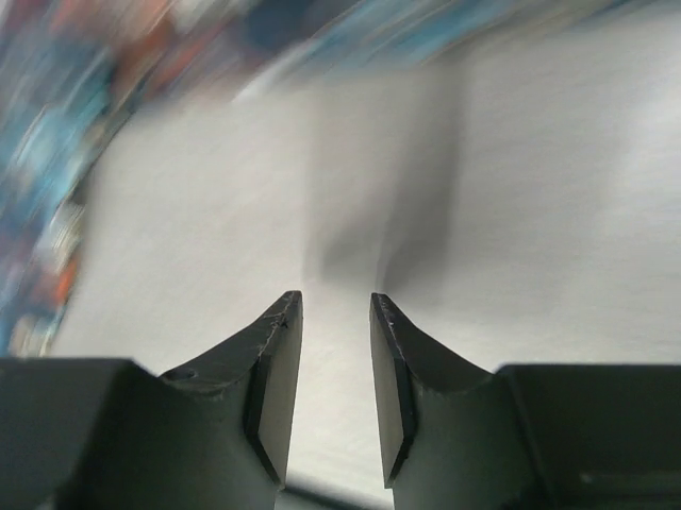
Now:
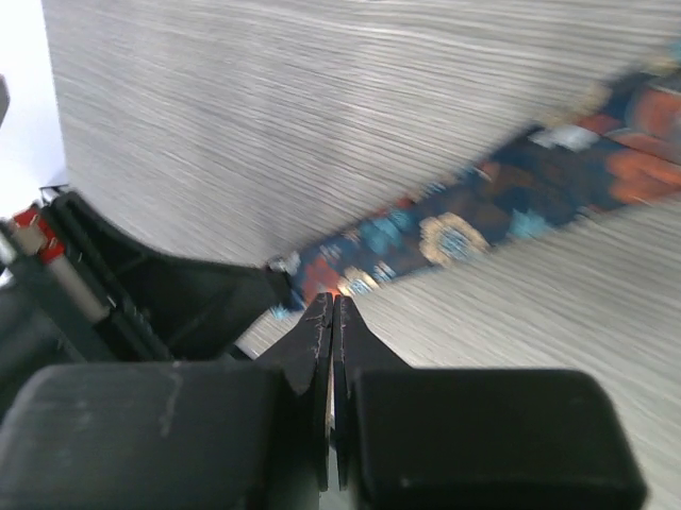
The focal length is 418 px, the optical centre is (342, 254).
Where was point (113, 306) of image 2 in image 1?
moved
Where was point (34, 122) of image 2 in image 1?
out of view
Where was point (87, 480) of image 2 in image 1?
on the gripper
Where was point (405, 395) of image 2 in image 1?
on the gripper
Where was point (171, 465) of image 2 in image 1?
on the gripper
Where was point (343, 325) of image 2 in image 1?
on the gripper
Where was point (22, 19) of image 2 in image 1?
out of view
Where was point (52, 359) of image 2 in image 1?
out of view
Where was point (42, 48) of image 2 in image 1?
out of view
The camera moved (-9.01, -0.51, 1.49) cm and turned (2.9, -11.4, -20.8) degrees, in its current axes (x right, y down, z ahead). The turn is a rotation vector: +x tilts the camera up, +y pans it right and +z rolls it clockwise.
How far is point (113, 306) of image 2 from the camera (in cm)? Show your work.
In image 1: it moved, so can't triangulate
Depth ≈ 17.0 cm
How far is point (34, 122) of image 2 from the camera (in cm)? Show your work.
In image 1: out of view, so can't triangulate
Depth ≈ 46.0 cm
